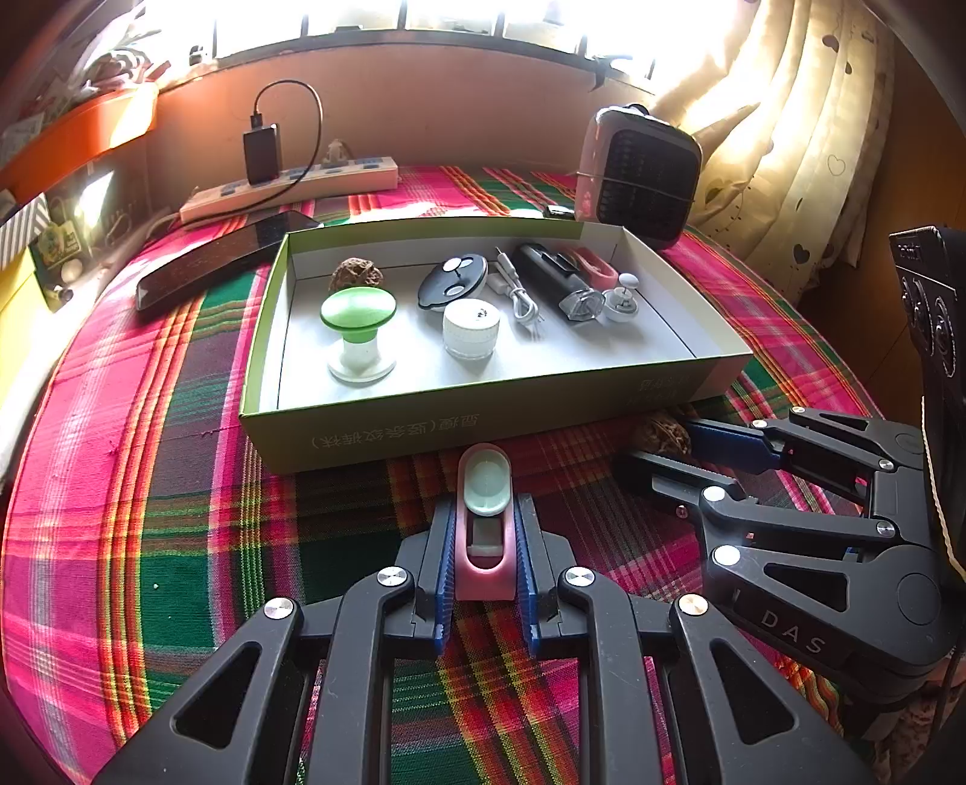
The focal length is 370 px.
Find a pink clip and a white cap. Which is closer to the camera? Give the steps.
Pink clip: pixel (481, 576), depth ≈ 9.9 cm
White cap: pixel (471, 322), depth ≈ 16.6 cm
Compare the depths: 9.9 < 16.6
Closer to the camera: pink clip
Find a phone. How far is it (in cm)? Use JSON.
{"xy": [212, 262], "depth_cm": 20.3}
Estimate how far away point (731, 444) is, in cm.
12.9
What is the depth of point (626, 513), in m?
0.136
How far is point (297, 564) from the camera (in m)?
0.107
